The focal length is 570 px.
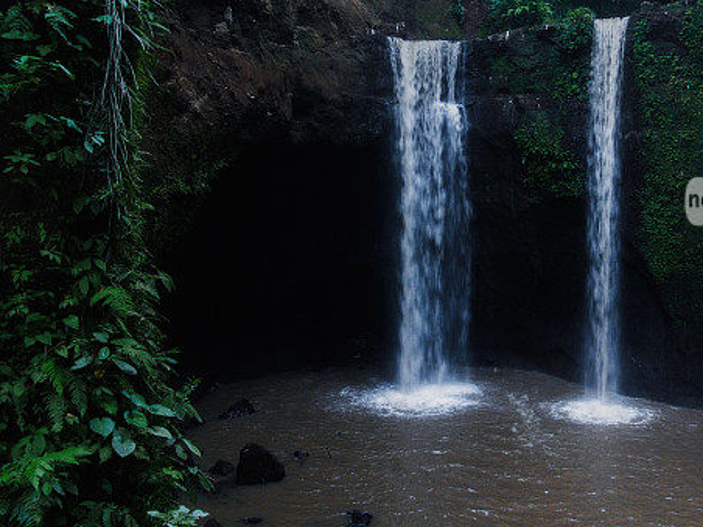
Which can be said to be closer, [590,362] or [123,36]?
[123,36]

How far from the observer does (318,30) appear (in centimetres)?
882

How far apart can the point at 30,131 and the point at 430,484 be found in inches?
188

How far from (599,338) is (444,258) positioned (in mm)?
2820

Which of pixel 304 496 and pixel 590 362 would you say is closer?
pixel 304 496

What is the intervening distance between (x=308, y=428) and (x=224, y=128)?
3998 millimetres

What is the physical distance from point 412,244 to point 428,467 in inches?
170

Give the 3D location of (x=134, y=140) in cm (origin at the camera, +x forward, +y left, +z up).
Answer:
(313, 115, 68)

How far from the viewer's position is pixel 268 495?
5.88 m

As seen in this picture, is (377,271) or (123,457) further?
(377,271)

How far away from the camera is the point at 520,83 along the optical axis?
9243 millimetres

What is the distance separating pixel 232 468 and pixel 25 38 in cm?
487

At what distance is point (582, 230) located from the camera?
28.9 feet

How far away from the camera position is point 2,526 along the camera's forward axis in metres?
2.53

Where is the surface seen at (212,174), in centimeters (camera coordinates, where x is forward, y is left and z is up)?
(745, 177, 118)

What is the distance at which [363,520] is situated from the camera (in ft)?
17.3

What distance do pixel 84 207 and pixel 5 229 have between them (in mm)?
347

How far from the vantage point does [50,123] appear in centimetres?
286

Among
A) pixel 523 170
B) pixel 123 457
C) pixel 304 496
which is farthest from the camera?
pixel 523 170

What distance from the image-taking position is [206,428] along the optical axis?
781cm

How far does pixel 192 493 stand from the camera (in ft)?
9.72

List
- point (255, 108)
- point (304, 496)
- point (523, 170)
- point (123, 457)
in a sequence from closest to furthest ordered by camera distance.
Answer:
point (123, 457), point (304, 496), point (255, 108), point (523, 170)

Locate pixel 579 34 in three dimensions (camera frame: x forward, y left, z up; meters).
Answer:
(8.67, -3.78, 3.78)
